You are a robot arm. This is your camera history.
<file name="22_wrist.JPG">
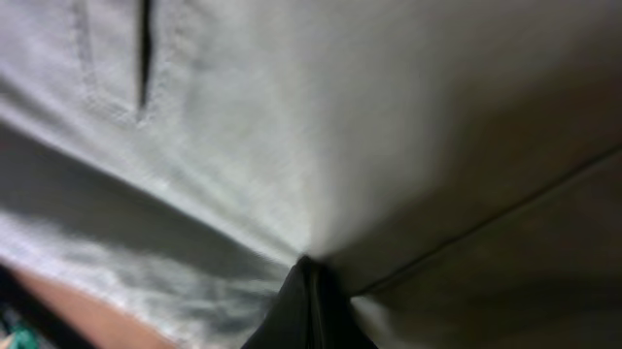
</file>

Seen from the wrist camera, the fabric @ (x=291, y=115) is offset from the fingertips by 4 millimeters left.
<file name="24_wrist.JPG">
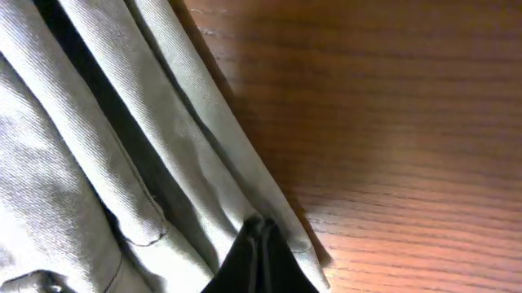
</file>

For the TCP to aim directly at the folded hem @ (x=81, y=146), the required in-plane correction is 47 millimeters left and 42 millimeters up.
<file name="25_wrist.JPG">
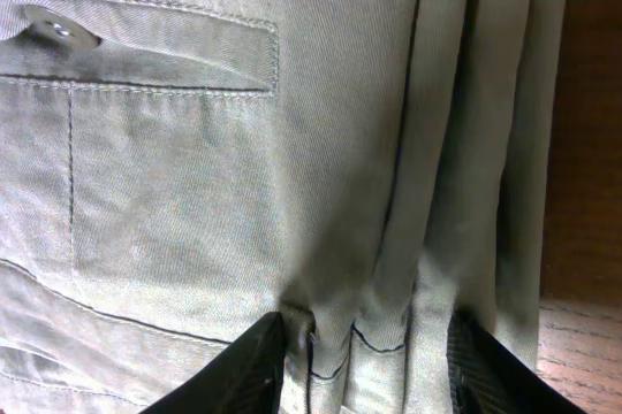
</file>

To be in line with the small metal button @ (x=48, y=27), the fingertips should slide 71 millimeters left.
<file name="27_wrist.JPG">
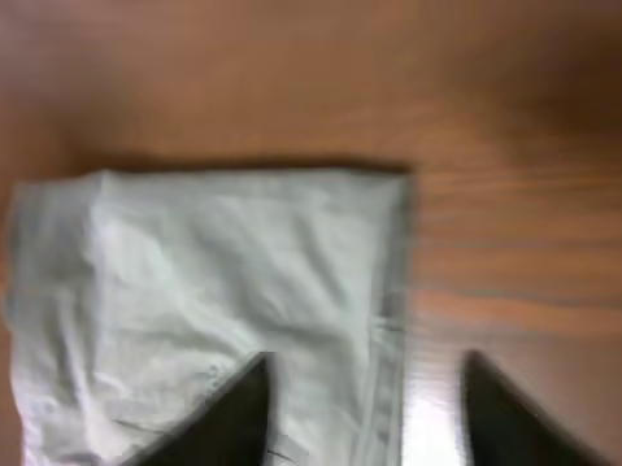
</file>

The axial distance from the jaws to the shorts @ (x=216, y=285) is 145 millimeters.
